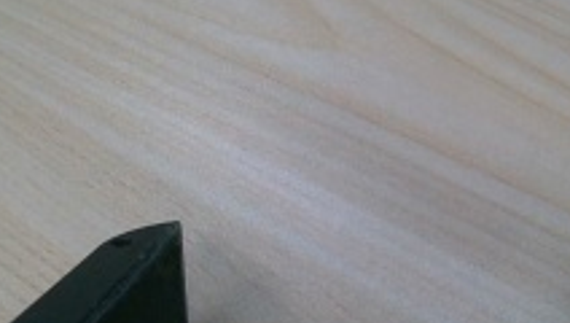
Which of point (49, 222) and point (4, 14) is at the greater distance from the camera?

Point (4, 14)

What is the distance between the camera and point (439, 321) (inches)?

4.0in

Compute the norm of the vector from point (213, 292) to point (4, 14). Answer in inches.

3.7in

